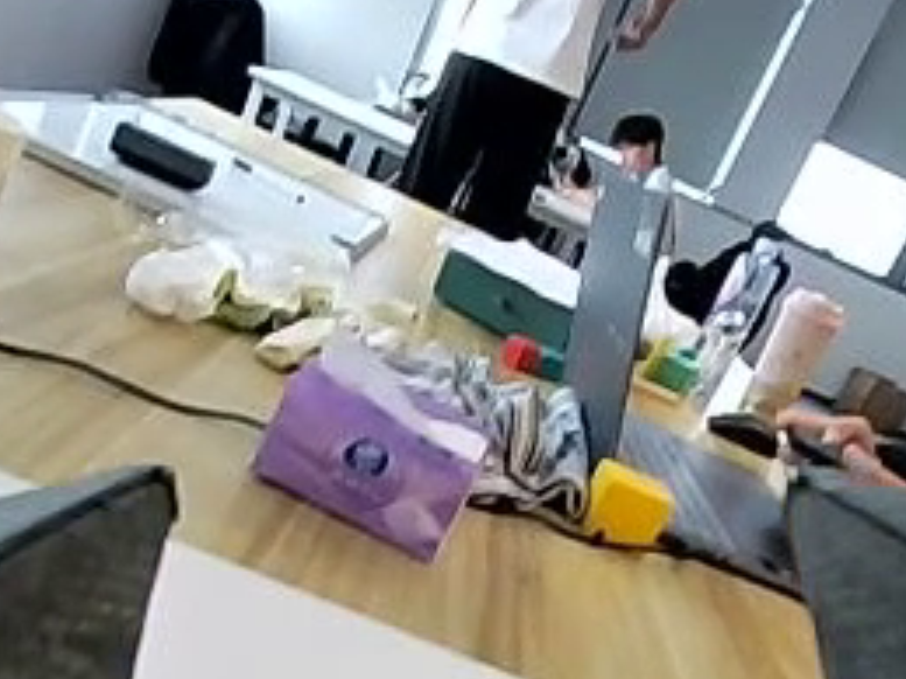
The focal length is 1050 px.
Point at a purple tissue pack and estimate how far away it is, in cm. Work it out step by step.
Pixel: (365, 449)
Edges: (285, 399), (466, 492)
Span in pixels = √((466 - 285)² + (492 - 399)²) = 203 px
True span ≈ 10.3 cm
Distance from the camera = focal length × true span / span in pixels = 1050 × 10.3 / 203 = 53.3 cm
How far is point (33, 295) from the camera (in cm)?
61.1
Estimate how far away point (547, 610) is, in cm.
52.7
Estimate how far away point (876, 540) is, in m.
0.079
